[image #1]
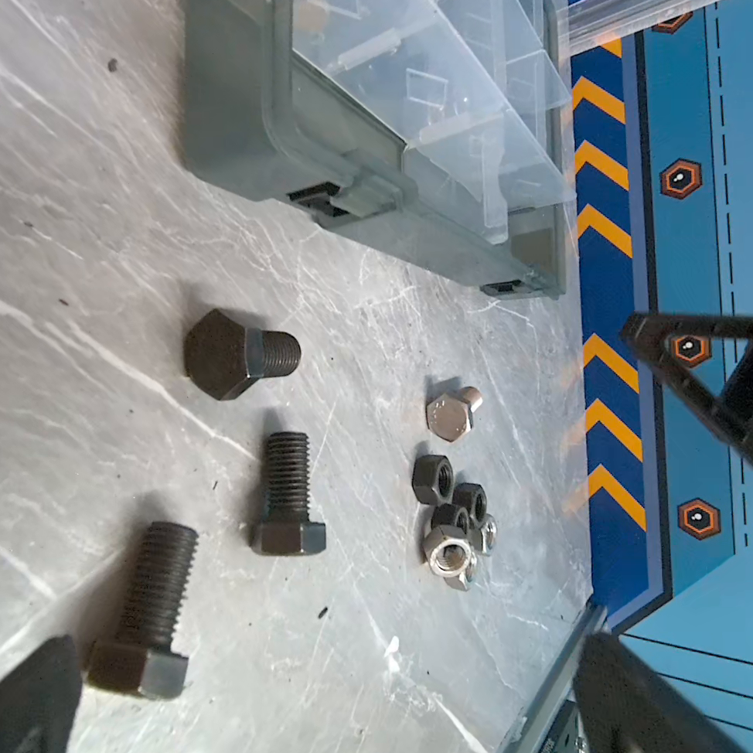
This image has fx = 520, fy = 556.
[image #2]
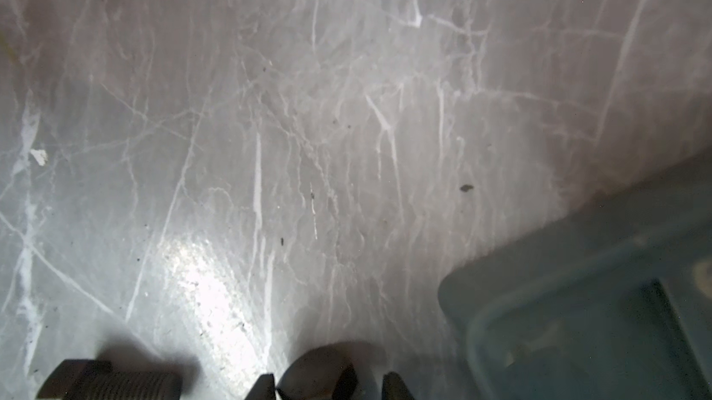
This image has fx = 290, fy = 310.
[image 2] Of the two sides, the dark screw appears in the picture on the left.
